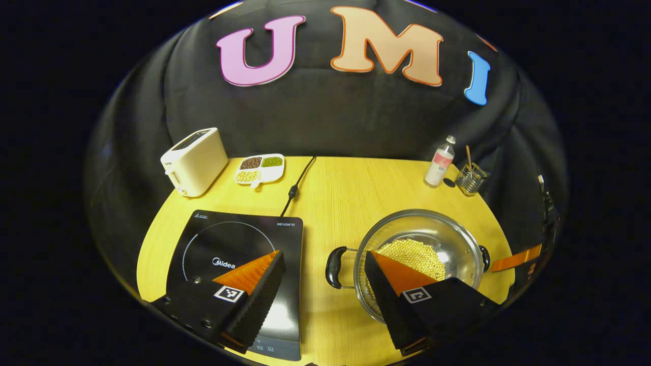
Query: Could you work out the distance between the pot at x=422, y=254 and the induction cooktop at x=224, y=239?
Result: 37.0 cm
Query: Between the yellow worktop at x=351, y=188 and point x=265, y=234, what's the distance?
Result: 24.5 cm
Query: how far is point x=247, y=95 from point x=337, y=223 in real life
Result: 47.7 cm
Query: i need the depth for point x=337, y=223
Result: 32.6 cm
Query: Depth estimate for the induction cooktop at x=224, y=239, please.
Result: 23.6 cm
